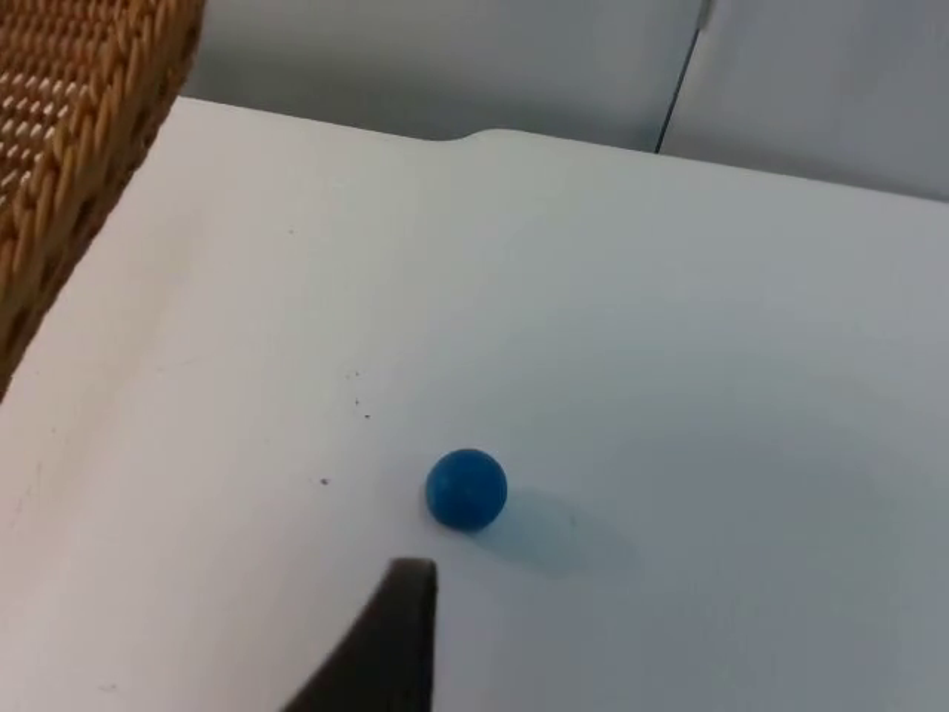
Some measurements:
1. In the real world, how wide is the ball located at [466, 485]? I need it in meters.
0.042 meters.
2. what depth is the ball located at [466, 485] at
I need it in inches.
18.1 inches.
